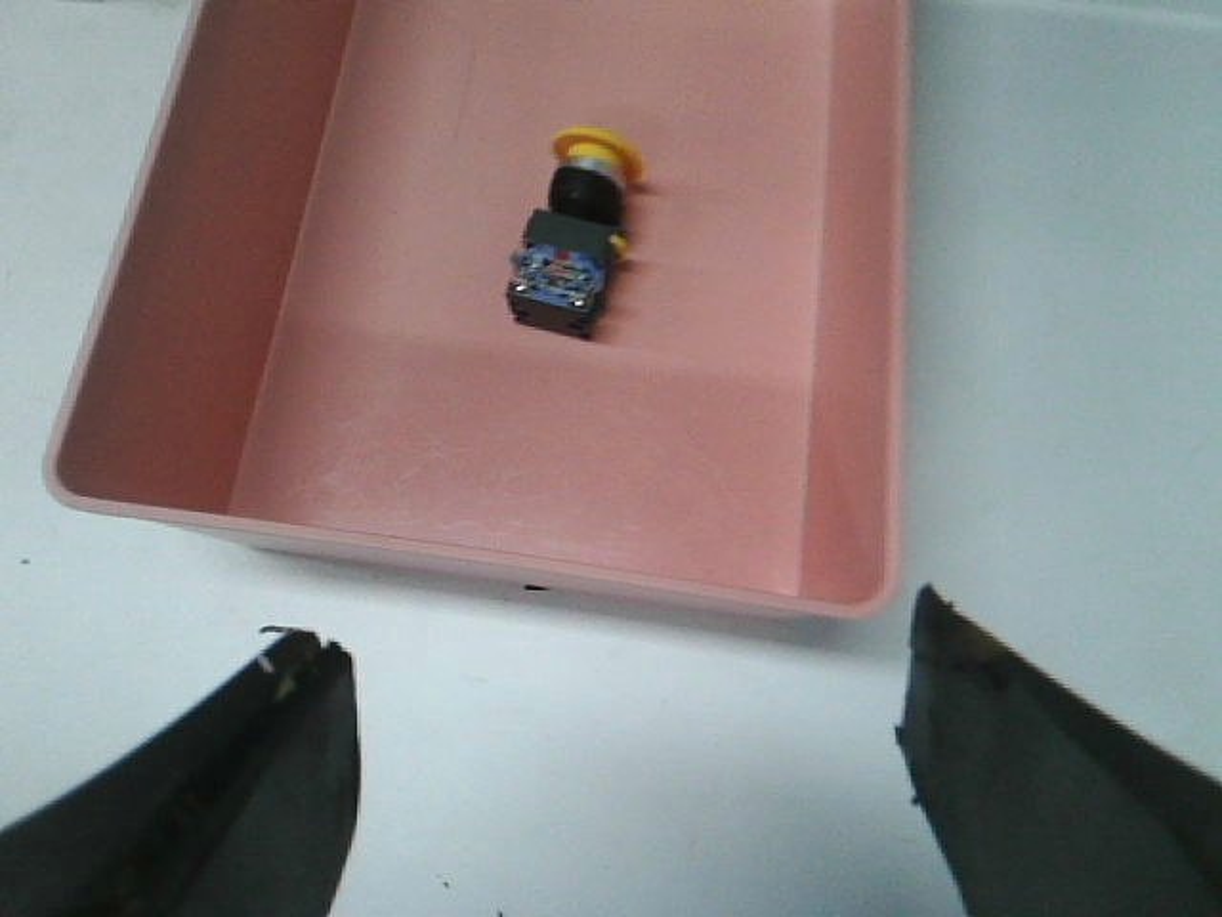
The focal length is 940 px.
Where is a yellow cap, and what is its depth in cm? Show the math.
Position in the image: (604, 144)
Edge pixels: (557, 133), (643, 164)
Span in pixels = sqrt((643 - 557)^2 + (164 - 133)^2) = 91 px
Physical span ≈ 3.7 cm
Depth = focal length * physical span / span in pixels = 940 * 3.7 / 91 = 38.2 cm
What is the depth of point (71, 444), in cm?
27.0
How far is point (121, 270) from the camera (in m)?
0.284
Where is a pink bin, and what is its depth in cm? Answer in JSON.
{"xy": [308, 377], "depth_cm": 37.8}
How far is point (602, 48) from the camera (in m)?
0.429
